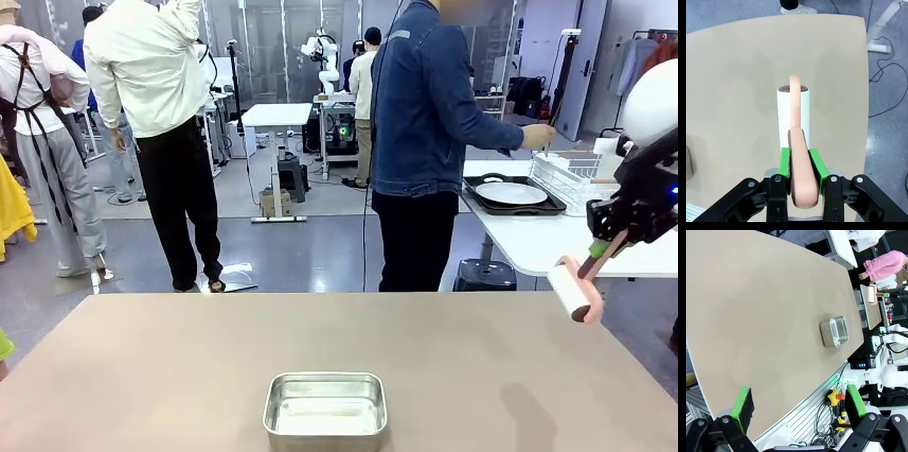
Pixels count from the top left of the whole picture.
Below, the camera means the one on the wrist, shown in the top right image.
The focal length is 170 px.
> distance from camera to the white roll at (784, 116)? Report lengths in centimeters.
20.5
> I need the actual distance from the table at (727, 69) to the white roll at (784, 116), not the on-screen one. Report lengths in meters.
0.297
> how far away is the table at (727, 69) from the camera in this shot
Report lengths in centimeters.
41.6
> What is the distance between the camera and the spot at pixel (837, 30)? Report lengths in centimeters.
37.8
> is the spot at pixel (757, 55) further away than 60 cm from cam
no
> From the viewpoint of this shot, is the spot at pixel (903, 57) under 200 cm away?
yes
